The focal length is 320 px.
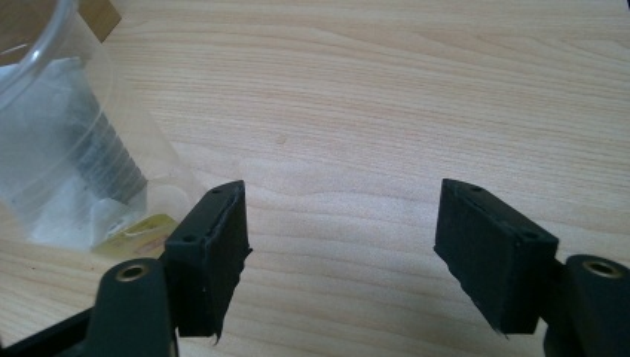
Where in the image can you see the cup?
(67,149)

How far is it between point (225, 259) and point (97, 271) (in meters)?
0.10

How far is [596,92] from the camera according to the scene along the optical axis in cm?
15.0

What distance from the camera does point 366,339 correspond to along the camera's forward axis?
0.377 feet

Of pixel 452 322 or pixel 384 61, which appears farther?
pixel 384 61

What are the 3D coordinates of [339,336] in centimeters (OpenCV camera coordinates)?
(0.9, 5.7, 11.7)

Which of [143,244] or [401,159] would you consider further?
[401,159]

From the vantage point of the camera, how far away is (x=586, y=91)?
15.1 cm

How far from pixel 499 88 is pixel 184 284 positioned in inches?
6.46

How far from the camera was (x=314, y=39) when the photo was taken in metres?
0.20

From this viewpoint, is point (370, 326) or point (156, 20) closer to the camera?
point (370, 326)

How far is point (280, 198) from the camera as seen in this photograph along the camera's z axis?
0.483 ft

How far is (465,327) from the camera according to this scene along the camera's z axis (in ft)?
0.37

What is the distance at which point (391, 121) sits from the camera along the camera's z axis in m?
0.16

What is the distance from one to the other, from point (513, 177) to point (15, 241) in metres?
0.23

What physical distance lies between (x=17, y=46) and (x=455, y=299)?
256 mm

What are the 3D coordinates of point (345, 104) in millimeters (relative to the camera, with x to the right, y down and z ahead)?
(16, -38, 168)

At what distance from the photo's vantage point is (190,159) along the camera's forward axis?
16.5cm
